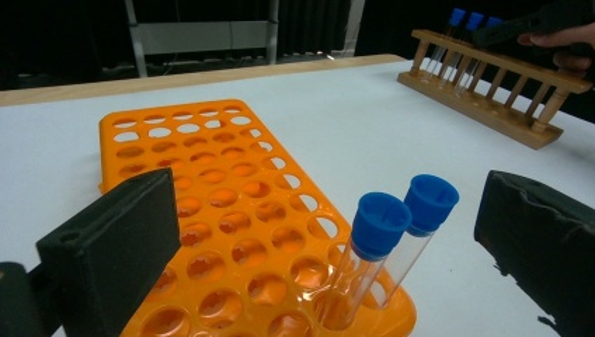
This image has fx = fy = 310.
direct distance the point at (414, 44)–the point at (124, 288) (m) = 1.465
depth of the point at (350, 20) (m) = 2.638
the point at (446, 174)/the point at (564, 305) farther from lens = point at (446, 174)
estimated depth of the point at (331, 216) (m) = 0.185
